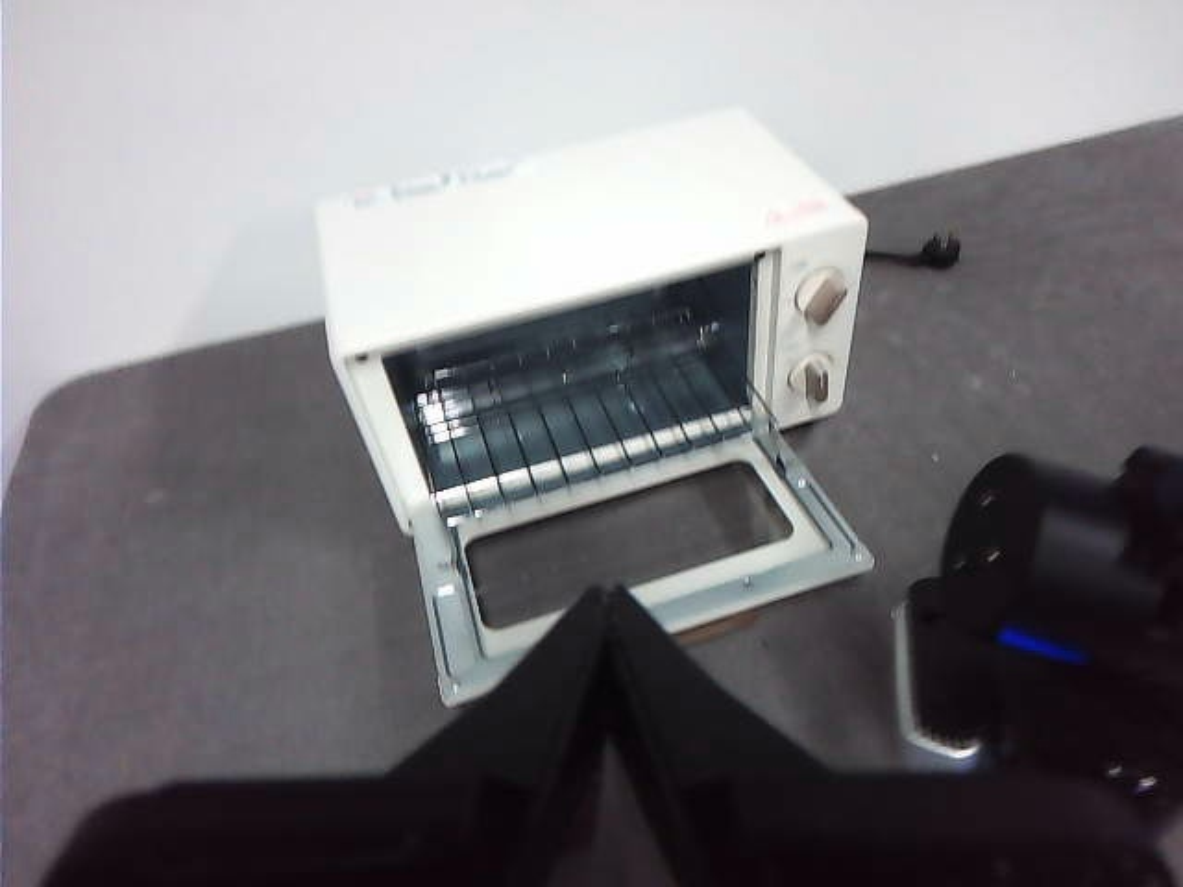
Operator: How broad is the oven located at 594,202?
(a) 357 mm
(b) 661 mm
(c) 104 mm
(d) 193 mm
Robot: (a) 357 mm
